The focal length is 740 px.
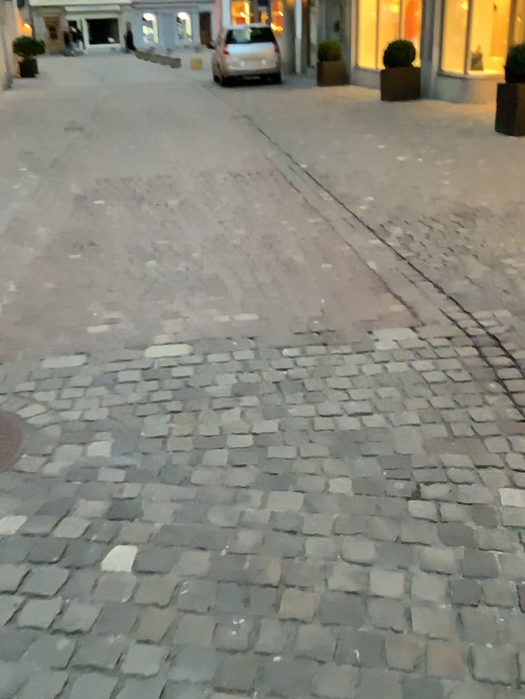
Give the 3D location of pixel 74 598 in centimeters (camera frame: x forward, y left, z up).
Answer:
(188, 48, -64)

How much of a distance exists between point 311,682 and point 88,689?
0.49m

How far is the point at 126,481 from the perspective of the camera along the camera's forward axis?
240 cm

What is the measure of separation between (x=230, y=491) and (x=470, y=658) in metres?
0.91

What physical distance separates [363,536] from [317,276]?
2556 millimetres

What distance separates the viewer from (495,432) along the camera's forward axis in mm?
2645

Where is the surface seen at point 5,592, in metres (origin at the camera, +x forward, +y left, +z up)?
(1.91, 0.67, -0.63)

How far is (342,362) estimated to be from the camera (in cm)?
324

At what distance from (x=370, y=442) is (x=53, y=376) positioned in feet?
4.79

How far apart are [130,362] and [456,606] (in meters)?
1.95

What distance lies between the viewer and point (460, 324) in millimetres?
3669

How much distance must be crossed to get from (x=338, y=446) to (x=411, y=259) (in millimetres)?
2383

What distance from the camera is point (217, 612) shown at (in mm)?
1816

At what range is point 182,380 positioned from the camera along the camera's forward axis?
3127 mm

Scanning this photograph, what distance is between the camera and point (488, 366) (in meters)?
3.18

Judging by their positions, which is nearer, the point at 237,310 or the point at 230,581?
the point at 230,581

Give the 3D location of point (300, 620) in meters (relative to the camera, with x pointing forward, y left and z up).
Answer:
(1.78, -0.09, -0.66)

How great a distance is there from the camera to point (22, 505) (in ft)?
7.54

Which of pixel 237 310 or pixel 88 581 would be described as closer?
pixel 88 581

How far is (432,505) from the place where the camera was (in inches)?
87.6
